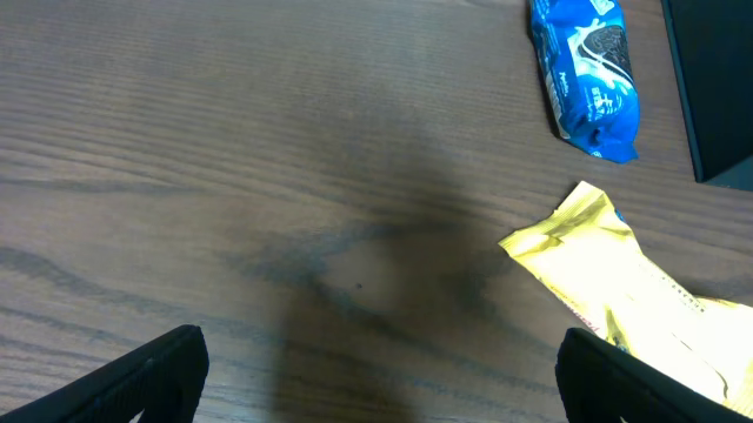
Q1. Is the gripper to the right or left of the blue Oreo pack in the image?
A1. left

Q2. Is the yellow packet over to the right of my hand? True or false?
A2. true

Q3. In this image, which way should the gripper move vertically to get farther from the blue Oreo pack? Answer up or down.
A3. down

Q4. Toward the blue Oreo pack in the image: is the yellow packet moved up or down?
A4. up

